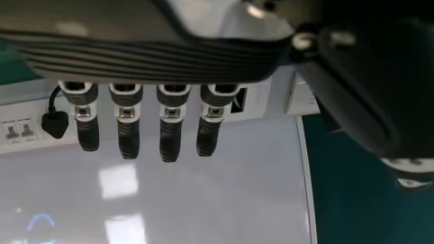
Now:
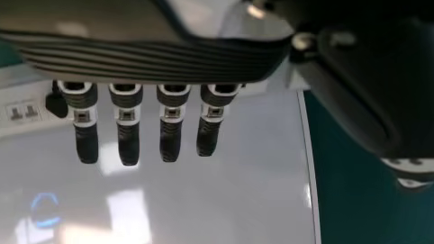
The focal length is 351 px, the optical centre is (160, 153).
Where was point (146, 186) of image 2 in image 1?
[145, 211]
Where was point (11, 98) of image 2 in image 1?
[7, 116]
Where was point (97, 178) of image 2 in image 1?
[95, 201]
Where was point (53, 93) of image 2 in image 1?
[49, 112]
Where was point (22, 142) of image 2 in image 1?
[19, 162]
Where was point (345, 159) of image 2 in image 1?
[345, 186]
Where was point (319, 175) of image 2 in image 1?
[319, 201]
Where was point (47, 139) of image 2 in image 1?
[44, 159]
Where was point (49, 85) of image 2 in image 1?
[45, 104]
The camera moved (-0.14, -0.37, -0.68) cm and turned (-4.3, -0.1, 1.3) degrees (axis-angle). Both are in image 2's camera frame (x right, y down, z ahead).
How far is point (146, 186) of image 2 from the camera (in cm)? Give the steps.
Match in image 1: (145, 211)
Lens distortion: small
With the camera's turn undone = (145, 211) rotated by (4.3, 0.1, -1.3) degrees = (147, 185)
Shift in x = 147 − 146 = 1 px, too small to triangulate
Estimated depth ≈ 53.9 cm
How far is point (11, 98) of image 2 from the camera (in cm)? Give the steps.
Match in image 1: (7, 116)
Lens distortion: too large to triangulate
Estimated depth ≈ 44.1 cm
